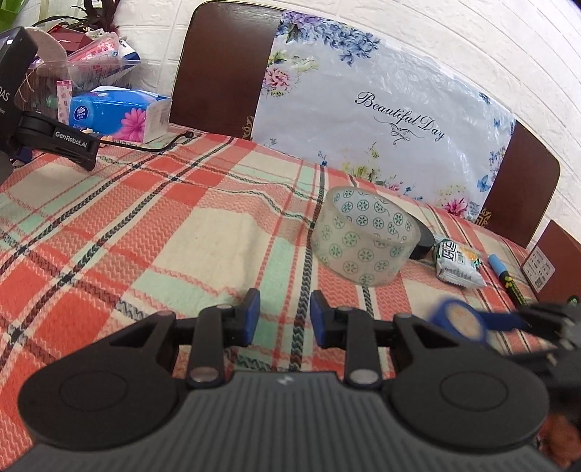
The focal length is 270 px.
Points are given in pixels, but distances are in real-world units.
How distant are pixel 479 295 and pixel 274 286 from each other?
0.227 meters

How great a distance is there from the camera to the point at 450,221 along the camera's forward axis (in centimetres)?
39.1

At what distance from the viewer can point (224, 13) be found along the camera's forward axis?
34.5 cm

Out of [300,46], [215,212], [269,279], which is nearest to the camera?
[269,279]

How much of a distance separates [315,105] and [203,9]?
0.280m

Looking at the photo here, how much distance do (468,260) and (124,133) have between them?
0.430 metres

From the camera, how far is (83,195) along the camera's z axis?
7.46 inches

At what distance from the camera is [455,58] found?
1.105 feet

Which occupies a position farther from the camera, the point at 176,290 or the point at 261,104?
the point at 261,104

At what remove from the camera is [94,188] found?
0.663 feet

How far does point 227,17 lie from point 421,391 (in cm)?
52.3

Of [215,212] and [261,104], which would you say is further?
[261,104]

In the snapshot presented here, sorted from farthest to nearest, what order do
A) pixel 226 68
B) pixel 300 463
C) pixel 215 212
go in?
pixel 226 68 → pixel 215 212 → pixel 300 463

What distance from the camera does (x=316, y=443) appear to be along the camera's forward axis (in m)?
0.040

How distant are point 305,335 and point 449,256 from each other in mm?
177

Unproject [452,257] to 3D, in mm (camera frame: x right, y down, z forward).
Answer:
(168, 24, 231)

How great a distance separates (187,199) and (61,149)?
0.123 meters

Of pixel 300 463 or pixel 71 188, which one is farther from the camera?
pixel 71 188

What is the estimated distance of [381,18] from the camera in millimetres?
330

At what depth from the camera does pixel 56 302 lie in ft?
0.346

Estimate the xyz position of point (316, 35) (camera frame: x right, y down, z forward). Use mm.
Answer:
(53, -318, 347)

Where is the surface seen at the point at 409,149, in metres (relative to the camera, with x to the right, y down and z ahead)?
(0.218, -0.145, 0.416)

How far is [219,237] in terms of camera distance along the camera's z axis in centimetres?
19.7
